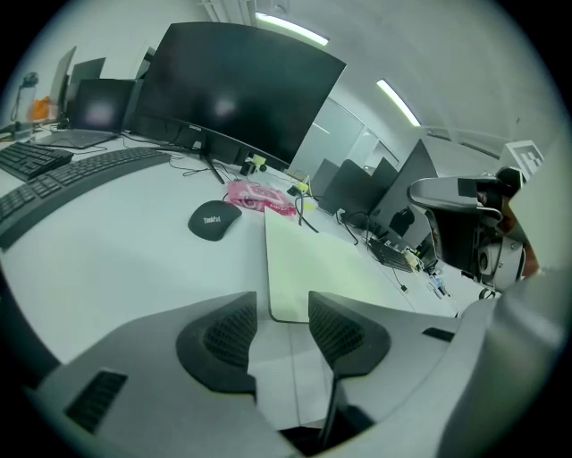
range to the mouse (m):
0.167
